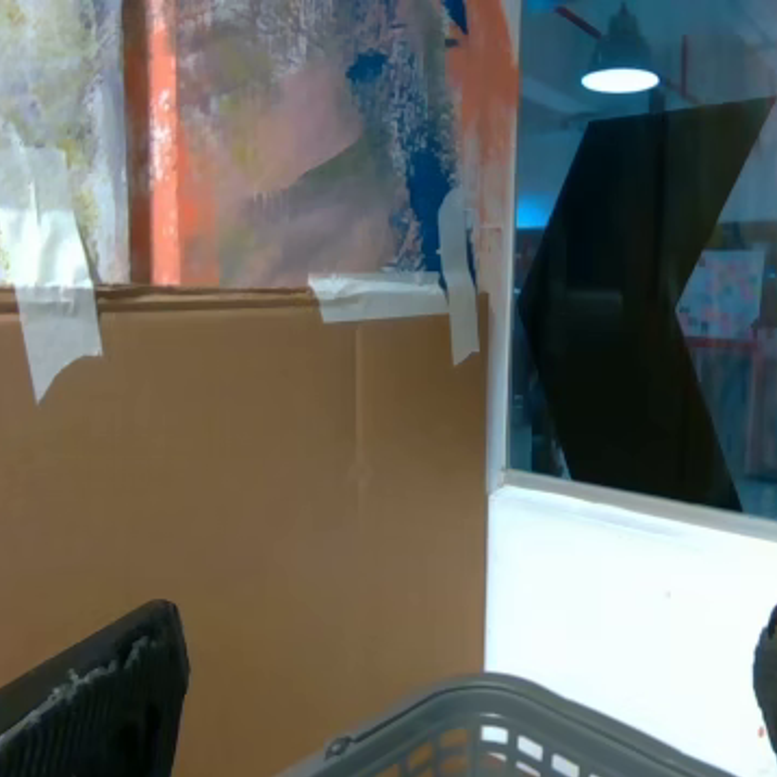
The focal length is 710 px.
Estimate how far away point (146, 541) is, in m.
0.537
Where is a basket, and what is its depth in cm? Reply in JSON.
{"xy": [485, 730], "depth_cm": 60.2}
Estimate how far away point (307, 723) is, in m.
0.682
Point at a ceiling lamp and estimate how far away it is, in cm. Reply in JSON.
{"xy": [619, 74], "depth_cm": 79.0}
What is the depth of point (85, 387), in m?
0.492
